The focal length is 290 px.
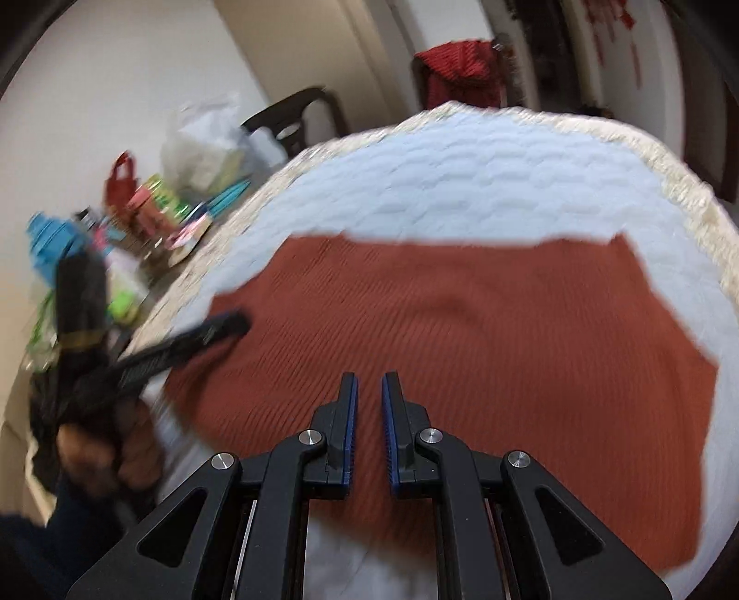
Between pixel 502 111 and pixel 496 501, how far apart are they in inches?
22.32

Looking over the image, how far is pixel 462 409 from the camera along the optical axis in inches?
4.52

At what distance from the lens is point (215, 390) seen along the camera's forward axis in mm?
178

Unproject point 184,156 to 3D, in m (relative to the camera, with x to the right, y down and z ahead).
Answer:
(-0.573, -0.483, 0.659)

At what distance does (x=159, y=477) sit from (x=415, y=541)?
20.4 centimetres

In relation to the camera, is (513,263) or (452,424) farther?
(513,263)

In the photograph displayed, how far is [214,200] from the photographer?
28.59 inches

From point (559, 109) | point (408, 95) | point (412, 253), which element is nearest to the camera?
point (412, 253)

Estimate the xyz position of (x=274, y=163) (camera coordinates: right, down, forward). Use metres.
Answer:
(-0.317, -0.501, 0.843)

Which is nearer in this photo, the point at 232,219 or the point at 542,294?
the point at 542,294

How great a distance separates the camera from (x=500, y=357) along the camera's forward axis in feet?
0.409

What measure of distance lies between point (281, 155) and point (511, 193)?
0.875 metres

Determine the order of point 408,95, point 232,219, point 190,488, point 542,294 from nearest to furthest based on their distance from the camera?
point 190,488
point 542,294
point 232,219
point 408,95

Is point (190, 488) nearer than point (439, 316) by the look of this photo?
Yes

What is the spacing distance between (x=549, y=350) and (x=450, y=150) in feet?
1.062

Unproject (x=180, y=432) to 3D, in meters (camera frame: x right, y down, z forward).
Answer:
(-0.156, 0.102, 0.184)

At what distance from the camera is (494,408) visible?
4.32 inches

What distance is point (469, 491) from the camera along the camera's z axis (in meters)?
0.055

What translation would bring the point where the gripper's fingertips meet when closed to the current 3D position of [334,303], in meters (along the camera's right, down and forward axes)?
(-0.023, -0.041, 0.063)

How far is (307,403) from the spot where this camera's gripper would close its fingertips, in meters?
0.038

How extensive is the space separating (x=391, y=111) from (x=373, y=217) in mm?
947

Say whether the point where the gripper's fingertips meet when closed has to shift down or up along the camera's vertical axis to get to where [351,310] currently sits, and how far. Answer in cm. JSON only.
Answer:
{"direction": "up", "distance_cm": 3.6}

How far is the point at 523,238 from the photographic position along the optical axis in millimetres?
191

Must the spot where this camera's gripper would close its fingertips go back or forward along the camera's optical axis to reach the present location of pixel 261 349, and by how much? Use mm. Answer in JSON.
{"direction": "forward", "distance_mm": 56}

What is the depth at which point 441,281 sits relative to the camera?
17.4 cm

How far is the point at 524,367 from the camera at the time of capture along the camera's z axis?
4.59 inches

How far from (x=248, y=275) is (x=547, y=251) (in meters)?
0.291
